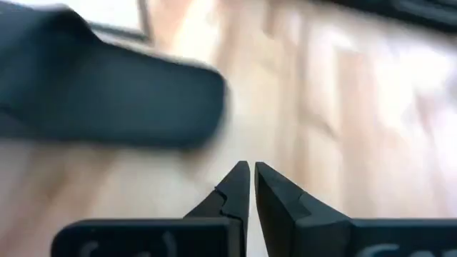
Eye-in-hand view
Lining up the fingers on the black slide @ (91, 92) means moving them 12.0 cm left and 2.2 cm up.
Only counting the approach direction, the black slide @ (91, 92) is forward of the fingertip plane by 8.3 cm.
